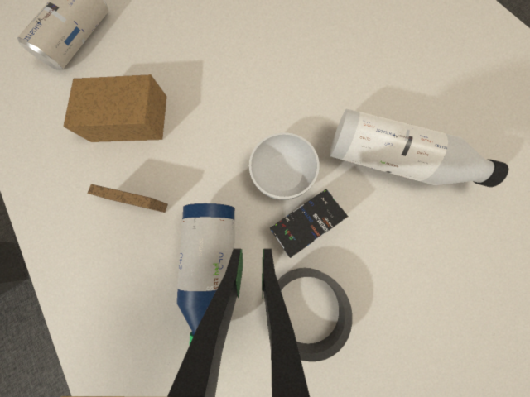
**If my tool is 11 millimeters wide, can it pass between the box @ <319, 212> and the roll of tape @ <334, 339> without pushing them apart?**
Yes

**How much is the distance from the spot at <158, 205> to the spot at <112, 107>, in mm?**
141

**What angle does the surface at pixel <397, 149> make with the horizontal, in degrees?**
32

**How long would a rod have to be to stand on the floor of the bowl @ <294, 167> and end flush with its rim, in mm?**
29

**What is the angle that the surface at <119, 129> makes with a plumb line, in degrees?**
0

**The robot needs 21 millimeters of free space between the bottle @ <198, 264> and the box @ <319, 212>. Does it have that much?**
Yes

